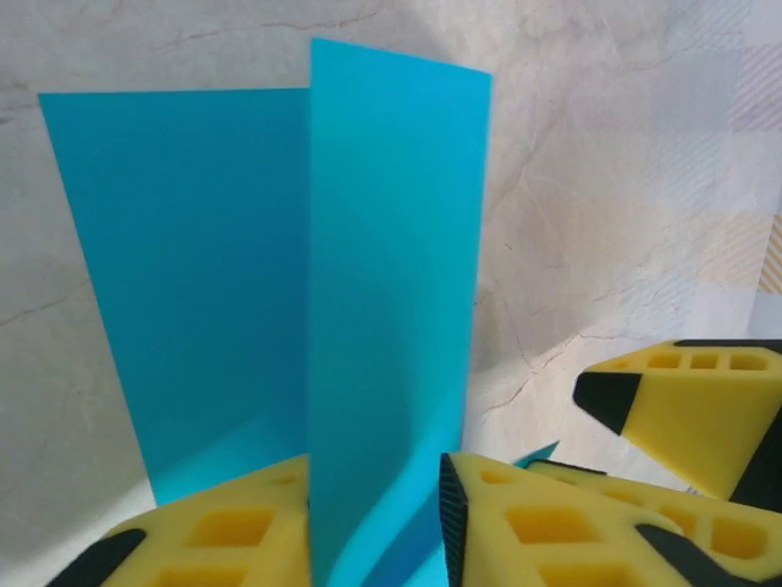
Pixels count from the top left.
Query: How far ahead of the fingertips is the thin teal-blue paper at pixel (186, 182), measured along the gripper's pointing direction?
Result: 0.6 inches.
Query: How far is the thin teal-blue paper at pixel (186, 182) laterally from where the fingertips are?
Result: 1.4 inches to the left.
